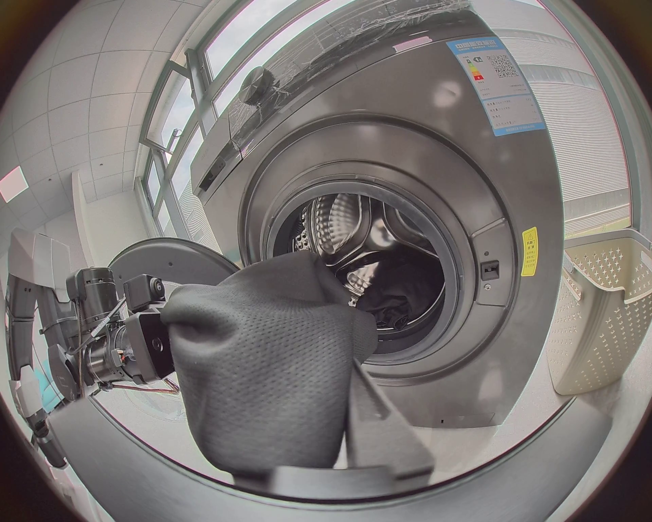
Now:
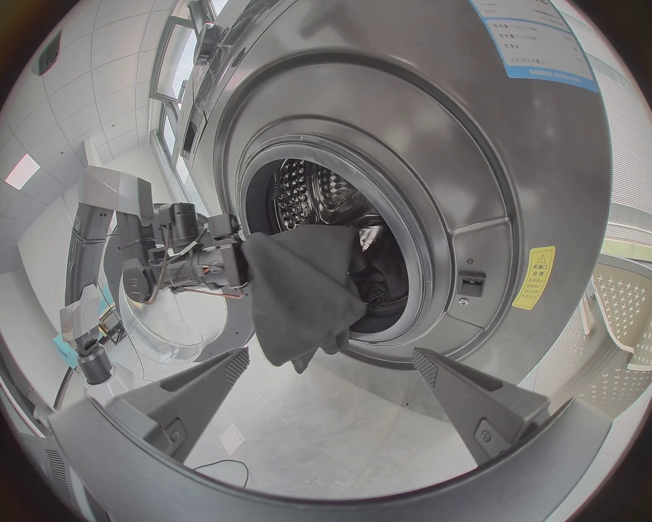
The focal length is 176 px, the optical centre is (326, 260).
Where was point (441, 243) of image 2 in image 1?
[465, 245]
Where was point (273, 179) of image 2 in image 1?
[300, 217]
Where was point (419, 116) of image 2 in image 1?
[446, 162]
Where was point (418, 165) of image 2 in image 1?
[446, 194]
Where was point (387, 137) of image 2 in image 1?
[425, 176]
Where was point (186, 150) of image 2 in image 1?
[202, 188]
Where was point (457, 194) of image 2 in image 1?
[472, 209]
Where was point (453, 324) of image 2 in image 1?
[482, 310]
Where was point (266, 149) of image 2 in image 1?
[312, 186]
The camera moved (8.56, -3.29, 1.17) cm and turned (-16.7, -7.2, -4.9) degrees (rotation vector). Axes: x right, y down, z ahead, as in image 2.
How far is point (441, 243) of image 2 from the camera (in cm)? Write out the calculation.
In image 1: (465, 245)
Lens distortion: too large to triangulate
Estimated depth ≈ 12.1 cm
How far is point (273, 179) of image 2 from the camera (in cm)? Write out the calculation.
In image 1: (300, 217)
Lens distortion: too large to triangulate
Estimated depth ≈ 26.1 cm
